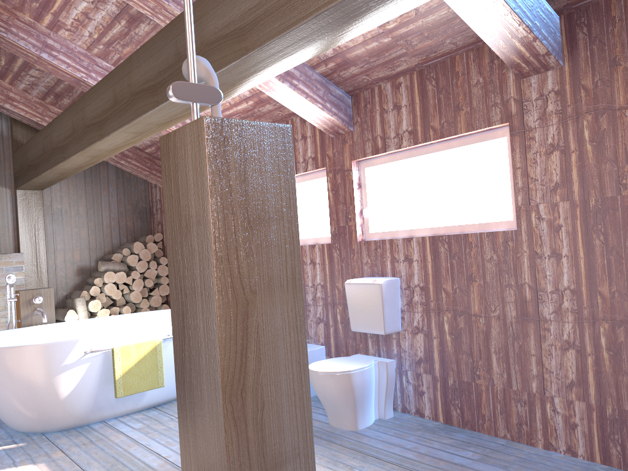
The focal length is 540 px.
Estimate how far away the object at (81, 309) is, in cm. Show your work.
Edge pixels: (78, 297), (83, 319)
Real size: about 24.1 cm
Size in pixels = sqrt((83 - 78)^2 + (319 - 297)^2) = 23 px
Depth = focal length * real size / size in pixels = 540 * 24.1 / 23 = 565.8 cm
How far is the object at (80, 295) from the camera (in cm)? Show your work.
Edge pixels: (71, 293), (90, 296)
Real size: about 21.1 cm
Size in pixels = sqrt((90 - 71)^2 + (296 - 293)^2) = 19 px
Depth = focal length * real size / size in pixels = 540 * 21.1 / 19 = 599.7 cm
